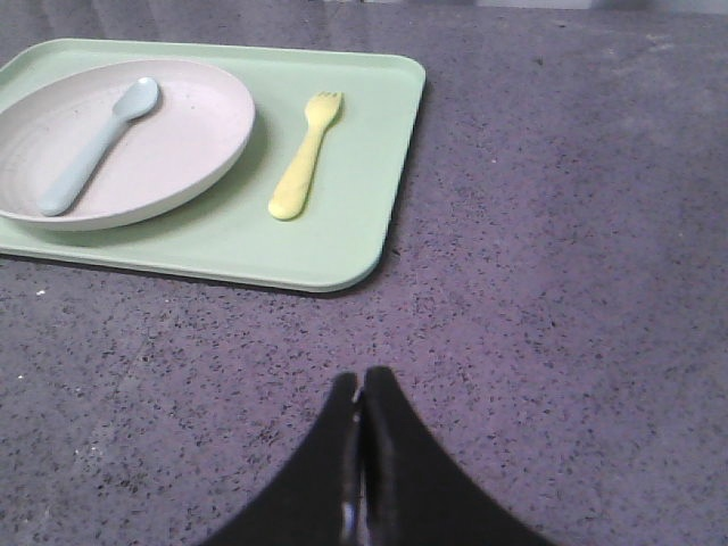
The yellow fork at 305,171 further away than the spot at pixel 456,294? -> Yes.
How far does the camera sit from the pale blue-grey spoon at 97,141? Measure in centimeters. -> 41.4
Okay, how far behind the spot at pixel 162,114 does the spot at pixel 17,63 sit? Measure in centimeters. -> 6.8
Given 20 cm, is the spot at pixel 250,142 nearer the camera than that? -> No.
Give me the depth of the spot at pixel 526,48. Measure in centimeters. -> 50.9
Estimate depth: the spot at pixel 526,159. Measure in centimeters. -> 39.8
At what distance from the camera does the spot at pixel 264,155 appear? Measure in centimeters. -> 41.5
